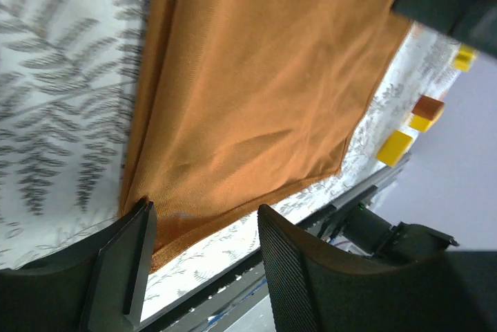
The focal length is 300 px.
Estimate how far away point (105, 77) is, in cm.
10.0
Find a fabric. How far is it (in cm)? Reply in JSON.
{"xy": [264, 69], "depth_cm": 15.3}
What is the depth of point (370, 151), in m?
0.41
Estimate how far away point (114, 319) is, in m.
0.09
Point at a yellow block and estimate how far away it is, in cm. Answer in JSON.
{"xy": [394, 149], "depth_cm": 44.1}
